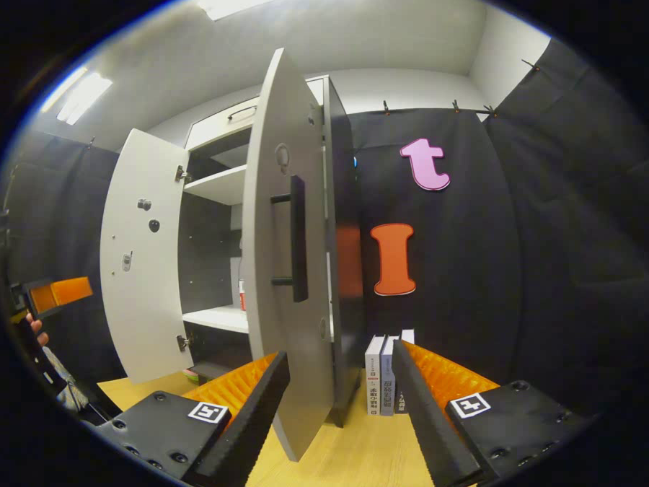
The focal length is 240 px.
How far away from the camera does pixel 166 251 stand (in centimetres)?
56.8

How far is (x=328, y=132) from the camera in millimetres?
476

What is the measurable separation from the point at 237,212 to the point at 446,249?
84.6cm

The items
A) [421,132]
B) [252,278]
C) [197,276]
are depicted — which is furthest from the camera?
[421,132]

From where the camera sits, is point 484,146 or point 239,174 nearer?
point 239,174

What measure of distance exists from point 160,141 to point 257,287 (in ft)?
2.203

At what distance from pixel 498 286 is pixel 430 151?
69.6 cm

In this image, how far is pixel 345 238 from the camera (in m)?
0.523

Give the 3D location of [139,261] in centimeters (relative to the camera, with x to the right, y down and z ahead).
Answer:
(-49.6, 4.8, 46.8)

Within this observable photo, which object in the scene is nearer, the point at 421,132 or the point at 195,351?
the point at 195,351

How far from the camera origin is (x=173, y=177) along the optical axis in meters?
0.587

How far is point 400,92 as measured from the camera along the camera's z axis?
0.987 meters

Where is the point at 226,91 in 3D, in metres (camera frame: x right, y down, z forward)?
(-0.902, -1.556, 1.508)

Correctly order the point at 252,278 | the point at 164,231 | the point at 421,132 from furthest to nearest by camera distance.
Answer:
the point at 421,132 > the point at 164,231 > the point at 252,278

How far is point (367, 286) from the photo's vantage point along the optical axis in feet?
2.822

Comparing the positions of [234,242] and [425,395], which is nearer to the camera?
[425,395]

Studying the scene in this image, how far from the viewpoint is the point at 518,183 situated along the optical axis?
2.262ft

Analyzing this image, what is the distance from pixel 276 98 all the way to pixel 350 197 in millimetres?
395

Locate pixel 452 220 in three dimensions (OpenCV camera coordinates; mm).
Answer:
(495, -106, 791)

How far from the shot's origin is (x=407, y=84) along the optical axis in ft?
3.281

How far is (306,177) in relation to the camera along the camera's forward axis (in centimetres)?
37.2

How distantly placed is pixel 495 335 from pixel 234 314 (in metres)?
0.998

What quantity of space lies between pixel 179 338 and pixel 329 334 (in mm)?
497
